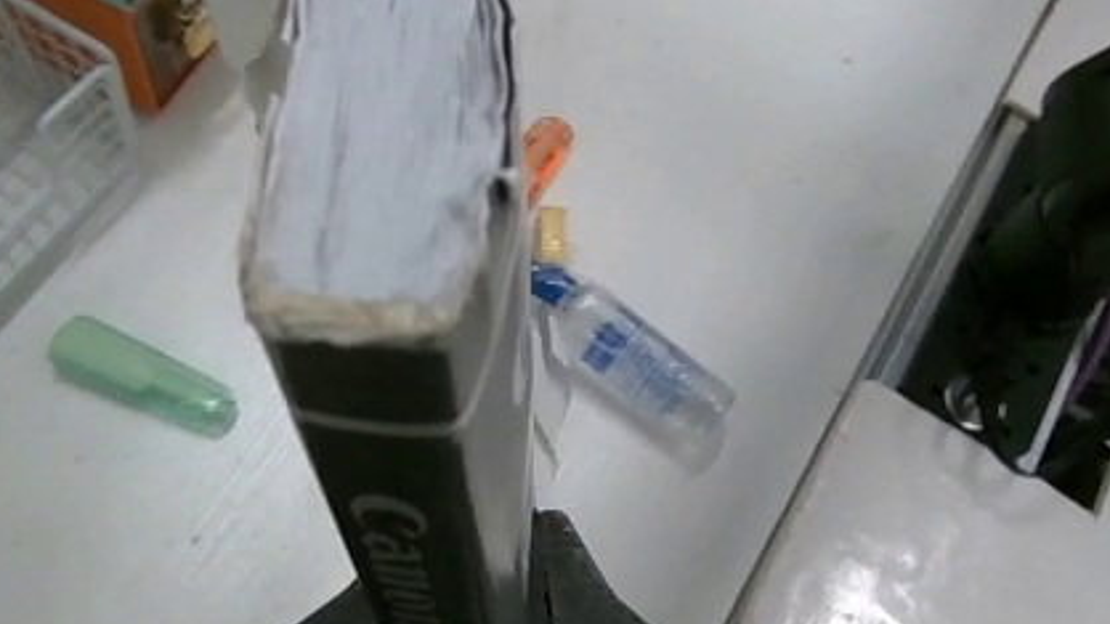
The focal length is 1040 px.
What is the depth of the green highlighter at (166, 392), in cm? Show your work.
True size ~ 8.7 cm
Edge pixels: (54, 336), (232, 425)
Size in the image = sqrt((232 - 54)**2 + (425 - 336)**2) = 199 px
Depth = focal length * true size / size in the image = 1040 * 8.7 / 199 = 45.5 cm
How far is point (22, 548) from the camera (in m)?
0.44
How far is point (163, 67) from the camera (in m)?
0.49
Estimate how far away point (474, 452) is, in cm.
5.9
